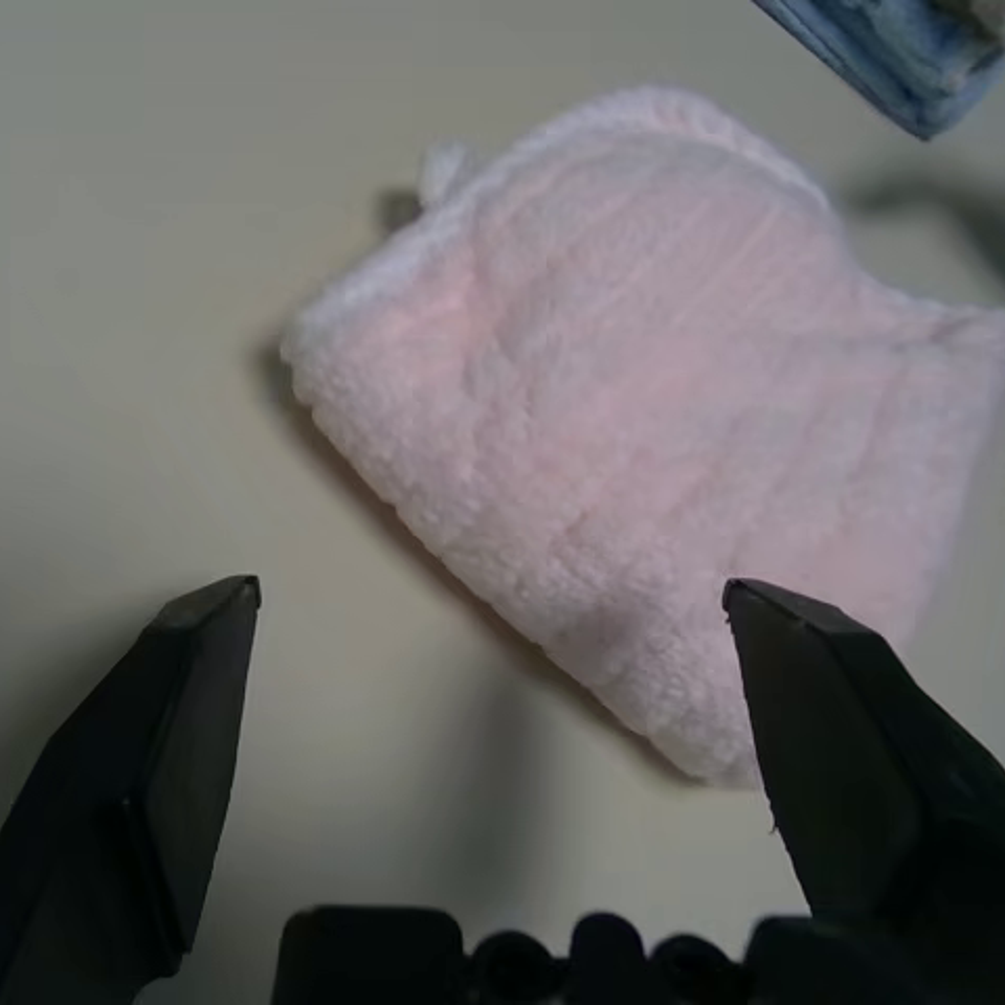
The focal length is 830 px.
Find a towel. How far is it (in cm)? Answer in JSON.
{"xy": [664, 459], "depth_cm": 17.1}
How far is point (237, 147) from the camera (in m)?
0.210
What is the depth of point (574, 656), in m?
0.167
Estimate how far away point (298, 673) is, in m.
0.154
